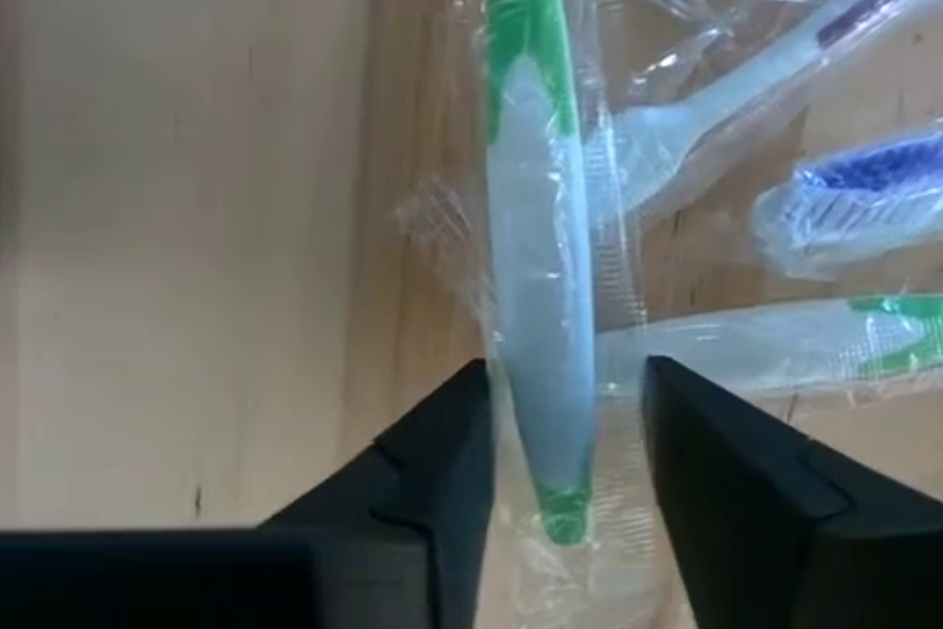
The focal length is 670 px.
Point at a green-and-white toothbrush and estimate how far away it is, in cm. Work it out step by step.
Location: (535, 223)
Edge pixels: (489, 231), (588, 225)
Size in pixels = sqrt((588 - 489)**2 + (231 - 225)**2) = 99 px
Physical size ~ 1.3 cm
Distance = focal length * physical size / size in pixels = 670 * 1.3 / 99 = 8.8 cm
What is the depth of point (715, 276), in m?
0.115
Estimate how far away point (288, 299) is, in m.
0.119
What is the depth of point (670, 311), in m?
0.117
